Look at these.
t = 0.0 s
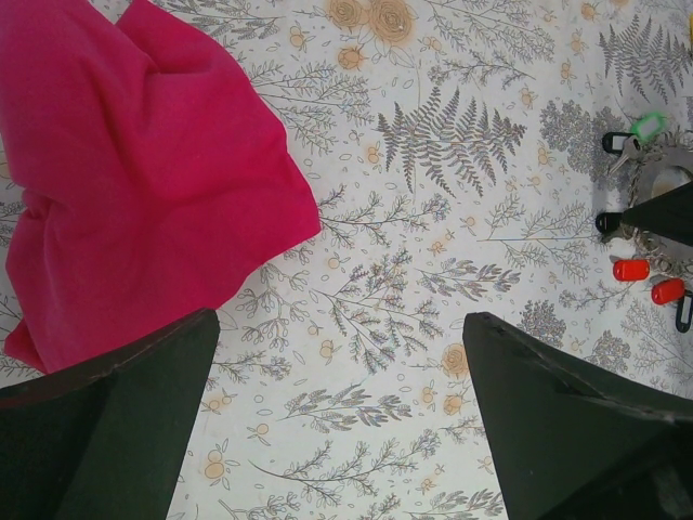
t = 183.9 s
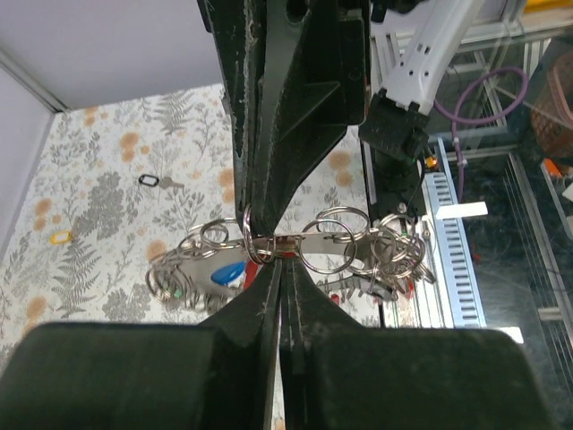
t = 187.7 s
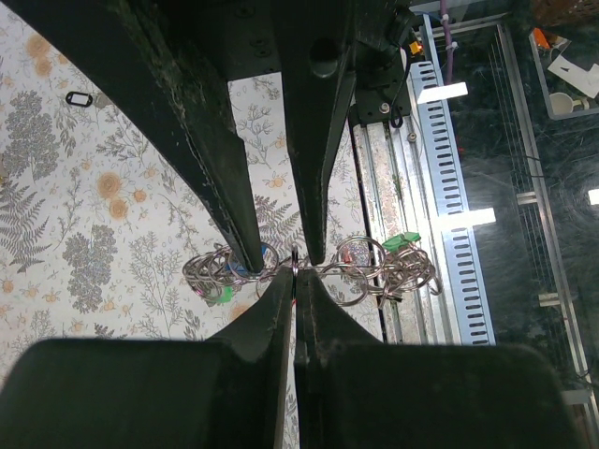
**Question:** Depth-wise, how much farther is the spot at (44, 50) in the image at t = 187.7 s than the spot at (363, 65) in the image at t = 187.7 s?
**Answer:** 4.1 inches

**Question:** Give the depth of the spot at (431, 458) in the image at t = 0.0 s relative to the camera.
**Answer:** 14.1 inches

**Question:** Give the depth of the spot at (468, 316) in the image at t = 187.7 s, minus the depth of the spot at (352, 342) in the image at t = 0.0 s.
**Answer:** 4.6 inches

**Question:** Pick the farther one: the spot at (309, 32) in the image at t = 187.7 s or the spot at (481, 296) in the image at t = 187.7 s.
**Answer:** the spot at (481, 296) in the image at t = 187.7 s

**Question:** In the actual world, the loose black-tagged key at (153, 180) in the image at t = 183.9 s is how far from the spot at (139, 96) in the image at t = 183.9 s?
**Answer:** 11.9 inches

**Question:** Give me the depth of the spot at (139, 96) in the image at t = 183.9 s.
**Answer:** 33.4 inches

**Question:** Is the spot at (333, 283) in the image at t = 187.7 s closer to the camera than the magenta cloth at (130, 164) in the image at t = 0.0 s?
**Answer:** no

